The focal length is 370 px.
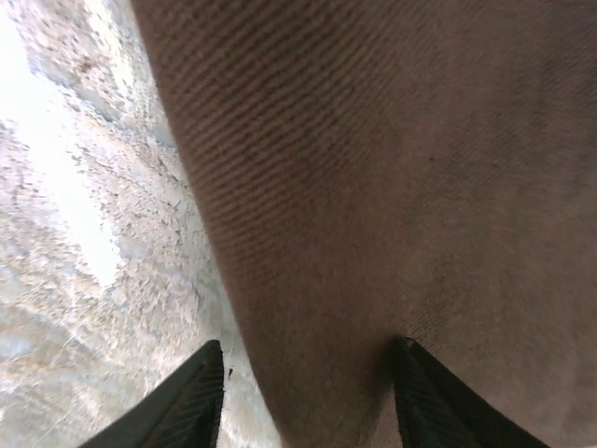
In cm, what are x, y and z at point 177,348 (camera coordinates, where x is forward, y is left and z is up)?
(10.1, 3.5, -3.4)

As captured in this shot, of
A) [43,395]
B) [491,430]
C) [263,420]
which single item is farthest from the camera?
[263,420]

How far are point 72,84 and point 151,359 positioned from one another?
0.07 meters

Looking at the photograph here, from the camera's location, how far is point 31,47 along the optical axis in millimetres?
65

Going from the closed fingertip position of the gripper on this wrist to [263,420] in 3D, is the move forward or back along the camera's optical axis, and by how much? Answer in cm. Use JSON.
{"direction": "forward", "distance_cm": 2.7}

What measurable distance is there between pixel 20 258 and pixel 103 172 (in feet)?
0.09

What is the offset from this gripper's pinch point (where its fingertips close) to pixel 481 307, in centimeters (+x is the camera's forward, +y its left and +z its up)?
(0.9, -4.9, 1.1)

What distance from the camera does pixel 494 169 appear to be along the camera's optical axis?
0.09 m

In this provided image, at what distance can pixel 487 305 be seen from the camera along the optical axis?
0.342ft

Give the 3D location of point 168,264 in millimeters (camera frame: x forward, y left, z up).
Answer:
(89, 33, -10)

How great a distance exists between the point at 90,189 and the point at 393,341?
3.16 inches

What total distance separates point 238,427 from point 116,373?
0.04 meters

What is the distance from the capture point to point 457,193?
0.09 m

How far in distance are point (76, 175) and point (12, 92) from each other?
0.058 ft

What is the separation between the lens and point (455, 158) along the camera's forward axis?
0.08 meters

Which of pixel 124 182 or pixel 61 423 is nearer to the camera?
pixel 124 182

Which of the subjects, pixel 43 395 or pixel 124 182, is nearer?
pixel 124 182

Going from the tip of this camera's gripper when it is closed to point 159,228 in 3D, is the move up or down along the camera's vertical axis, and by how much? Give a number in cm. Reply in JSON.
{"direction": "up", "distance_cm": 3.4}

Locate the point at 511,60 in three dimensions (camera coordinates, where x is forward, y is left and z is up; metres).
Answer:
(0.077, -0.044, 0.035)

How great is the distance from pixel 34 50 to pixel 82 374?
0.08m

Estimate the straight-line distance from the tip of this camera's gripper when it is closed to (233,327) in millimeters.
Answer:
23

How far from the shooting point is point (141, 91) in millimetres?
71

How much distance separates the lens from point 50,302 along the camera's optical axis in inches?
3.43

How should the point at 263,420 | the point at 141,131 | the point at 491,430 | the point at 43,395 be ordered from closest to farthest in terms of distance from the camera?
the point at 491,430 < the point at 141,131 < the point at 43,395 < the point at 263,420

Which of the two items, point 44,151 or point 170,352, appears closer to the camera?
point 44,151

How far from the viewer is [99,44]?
0.218 feet

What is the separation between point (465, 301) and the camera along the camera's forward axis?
102mm
